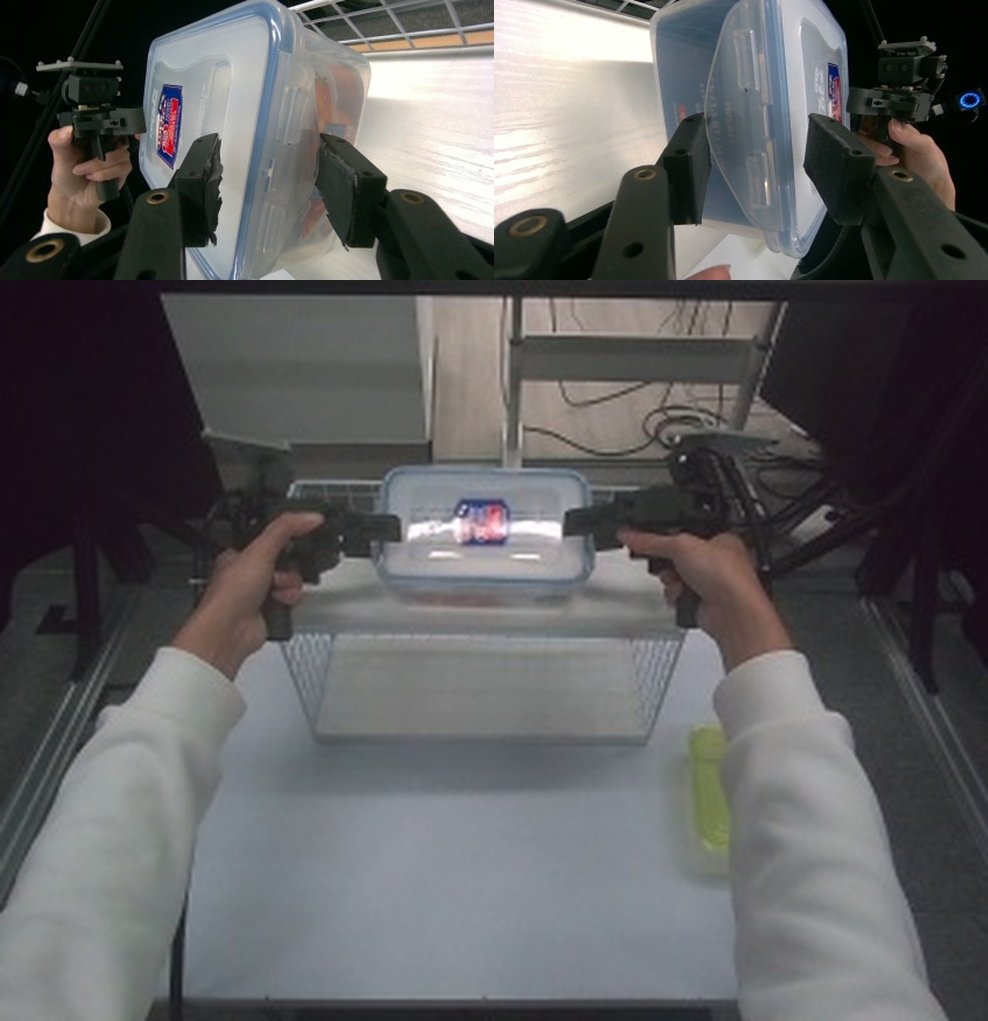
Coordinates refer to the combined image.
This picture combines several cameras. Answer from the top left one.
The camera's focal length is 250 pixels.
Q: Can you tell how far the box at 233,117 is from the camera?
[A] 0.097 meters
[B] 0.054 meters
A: A
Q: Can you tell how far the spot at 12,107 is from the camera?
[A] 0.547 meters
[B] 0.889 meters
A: B
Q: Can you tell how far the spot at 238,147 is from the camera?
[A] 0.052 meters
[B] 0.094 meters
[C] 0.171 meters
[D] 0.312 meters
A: B
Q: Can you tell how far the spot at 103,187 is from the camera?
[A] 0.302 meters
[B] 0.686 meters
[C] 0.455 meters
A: A
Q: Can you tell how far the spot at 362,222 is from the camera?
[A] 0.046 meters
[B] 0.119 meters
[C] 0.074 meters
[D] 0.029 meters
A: C
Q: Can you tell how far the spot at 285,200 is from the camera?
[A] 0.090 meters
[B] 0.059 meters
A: A
